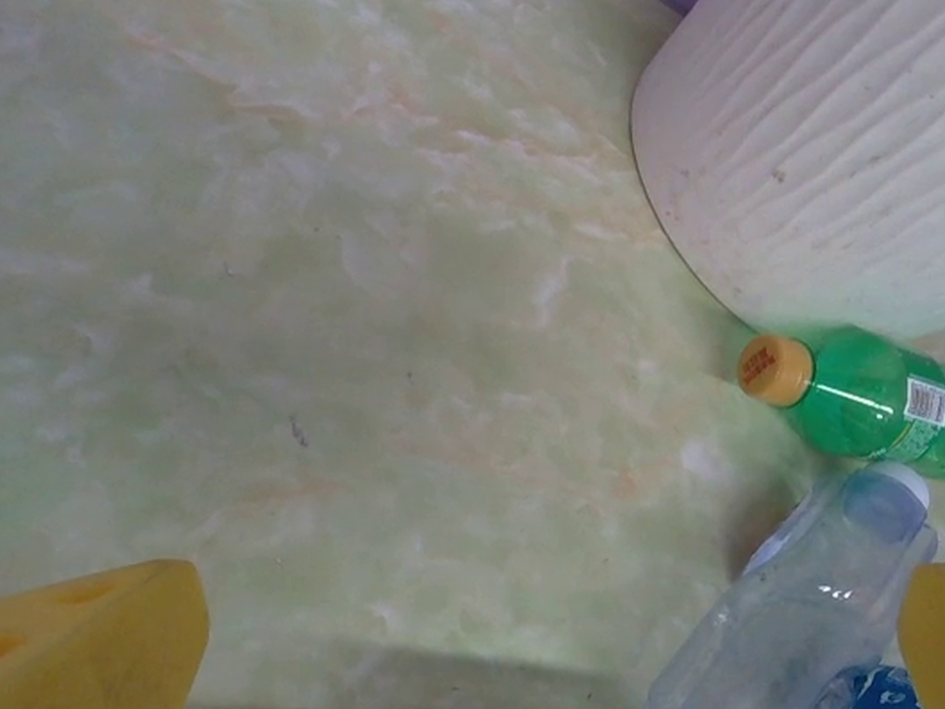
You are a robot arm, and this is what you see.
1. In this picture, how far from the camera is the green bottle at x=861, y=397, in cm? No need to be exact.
31 centimetres
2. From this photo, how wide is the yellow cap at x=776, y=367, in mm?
32 millimetres
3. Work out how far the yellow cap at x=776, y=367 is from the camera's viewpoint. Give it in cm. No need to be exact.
30 centimetres
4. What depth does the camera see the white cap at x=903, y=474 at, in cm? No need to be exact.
32 centimetres
